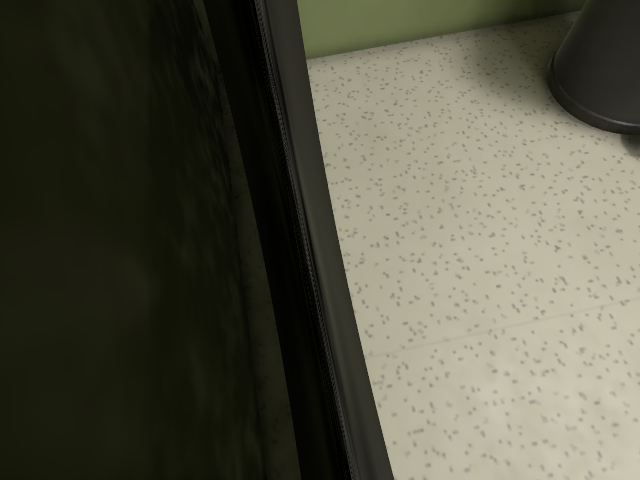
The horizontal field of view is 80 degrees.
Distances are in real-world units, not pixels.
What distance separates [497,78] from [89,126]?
0.77m

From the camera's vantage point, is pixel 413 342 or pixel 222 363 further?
pixel 413 342

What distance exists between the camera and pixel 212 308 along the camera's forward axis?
1.272 ft

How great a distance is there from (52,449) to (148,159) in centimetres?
20.9

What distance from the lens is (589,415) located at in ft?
1.62

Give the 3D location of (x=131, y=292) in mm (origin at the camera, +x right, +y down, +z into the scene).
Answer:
(-109, 30, 221)

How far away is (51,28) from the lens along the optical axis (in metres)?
0.19

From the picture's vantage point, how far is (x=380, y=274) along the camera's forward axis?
1.942ft

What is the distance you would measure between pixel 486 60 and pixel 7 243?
872 mm

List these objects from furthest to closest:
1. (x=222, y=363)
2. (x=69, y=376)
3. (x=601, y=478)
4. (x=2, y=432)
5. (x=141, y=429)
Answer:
(x=601, y=478)
(x=222, y=363)
(x=141, y=429)
(x=69, y=376)
(x=2, y=432)

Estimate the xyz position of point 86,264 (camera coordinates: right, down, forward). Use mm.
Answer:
(-111, 12, 182)

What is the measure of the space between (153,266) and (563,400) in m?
0.53

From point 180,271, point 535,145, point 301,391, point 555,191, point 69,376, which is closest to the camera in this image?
point 301,391

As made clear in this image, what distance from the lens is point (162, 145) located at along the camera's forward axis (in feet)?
1.09

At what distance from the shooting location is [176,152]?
0.37 metres

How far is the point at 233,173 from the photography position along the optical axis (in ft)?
2.26

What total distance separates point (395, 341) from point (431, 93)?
491 millimetres

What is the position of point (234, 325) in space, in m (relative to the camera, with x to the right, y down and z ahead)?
(-0.106, 0.106, 0.473)

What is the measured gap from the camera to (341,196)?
657 millimetres

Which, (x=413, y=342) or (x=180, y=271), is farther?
(x=413, y=342)

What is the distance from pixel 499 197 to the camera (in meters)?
0.64

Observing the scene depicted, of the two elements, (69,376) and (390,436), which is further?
(390,436)

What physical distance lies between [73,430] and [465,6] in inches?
36.03
